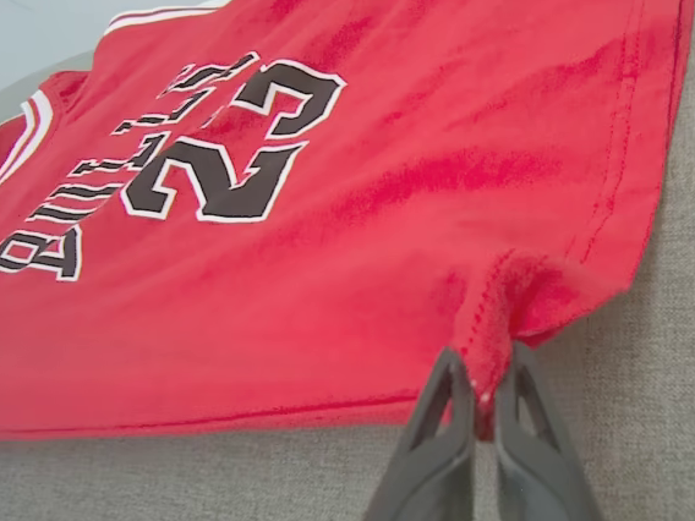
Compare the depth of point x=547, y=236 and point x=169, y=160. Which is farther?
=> point x=169, y=160
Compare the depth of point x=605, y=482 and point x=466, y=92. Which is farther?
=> point x=466, y=92
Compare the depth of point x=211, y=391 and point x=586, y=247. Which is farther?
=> point x=211, y=391
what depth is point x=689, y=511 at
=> about 11.0 centimetres
